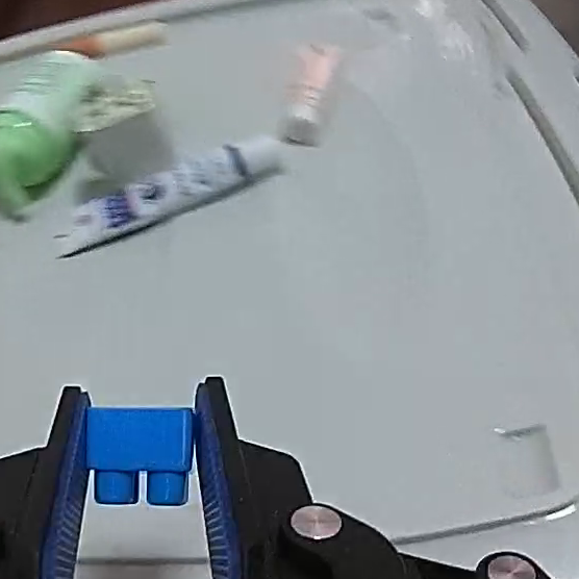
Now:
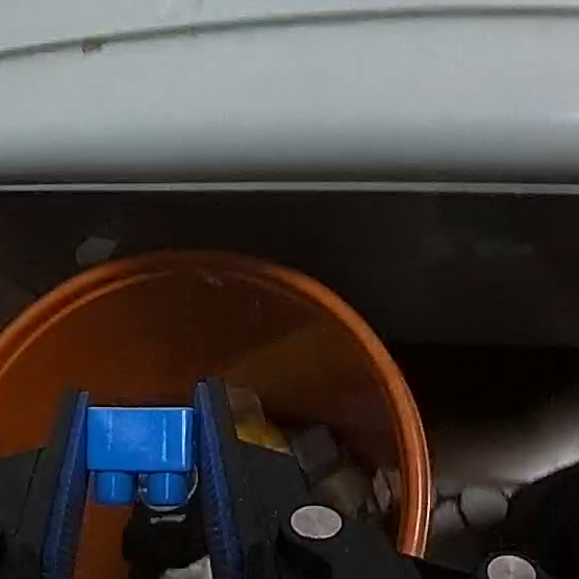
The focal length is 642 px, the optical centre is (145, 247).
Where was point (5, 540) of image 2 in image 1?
on the gripper
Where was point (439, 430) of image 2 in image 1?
out of view
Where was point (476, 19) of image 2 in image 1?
hidden
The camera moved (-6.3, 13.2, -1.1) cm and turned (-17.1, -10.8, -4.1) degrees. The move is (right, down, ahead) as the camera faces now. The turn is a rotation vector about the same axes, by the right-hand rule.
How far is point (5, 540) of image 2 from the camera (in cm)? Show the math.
Same point in image 1: it moves with the camera, so can't triangulate
Depth by eye ≈ 7.8 cm
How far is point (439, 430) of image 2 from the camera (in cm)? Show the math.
Same point in image 1: out of view, so can't triangulate
Depth by eye ≈ 43.9 cm
